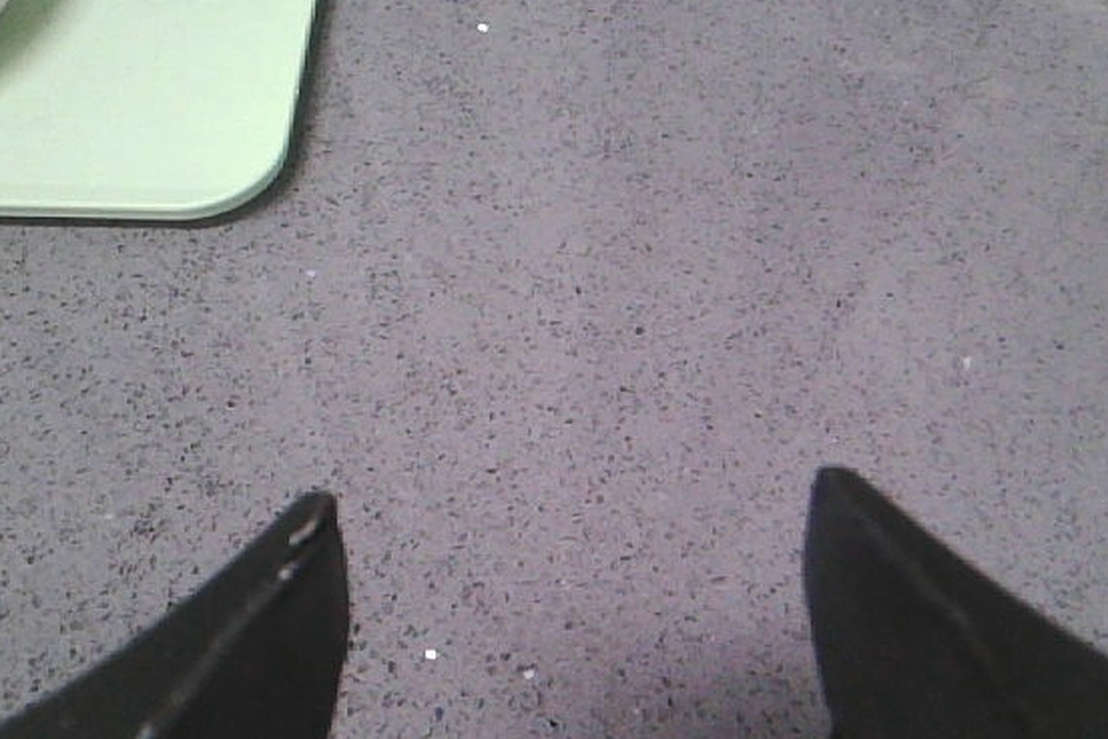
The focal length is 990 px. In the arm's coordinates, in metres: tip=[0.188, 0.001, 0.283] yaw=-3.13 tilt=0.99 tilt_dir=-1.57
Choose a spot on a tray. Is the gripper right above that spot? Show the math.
Tray: pixel (127, 91)
Going straight down, the gripper lands: below the image
Gap right in the image ~ -0.176 m
Gap up in the image ~ 0.253 m
Image right, in the arm's axes = (cos(yaw), sin(yaw)) = (cos(-3.13), sin(-3.13)) = (-1.000, -0.012)
Image up, in the arm's axes = (-sin(yaw), cos(yaw)) = (0.012, -1.000)
Move = gap right * image right + gap up * image up = -0.176 * (-1.000, -0.012) + 0.253 * (0.012, -1.000) = (0.179, -0.251) m
New position = tip + move = (0.188, 0.001) + (0.179, -0.251) = (0.367, -0.250) m
Distance to move = sqrt(0.179**2 + (-0.251)**2) = 0.308 m
Lined up (within 0.02 m)? 0.308 >= 0.02, so no
